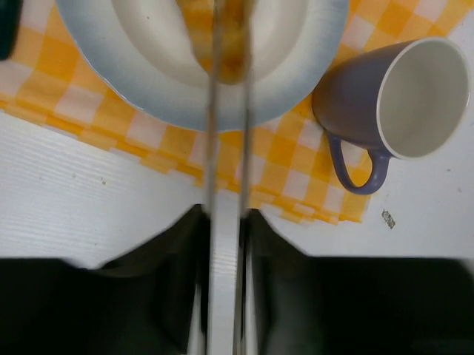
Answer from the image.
Do you know how far the fingertips are from the upright lilac mug at x=415, y=96? Use centimetres. -> 18.7
Do you know how far the fingertips are from the folded yellow-and-white checked cloth at x=289, y=170? Use centimetres. -> 14.6
Do you know how far the fingertips are from the bread at x=231, y=63? Use centimetres. -> 13.1
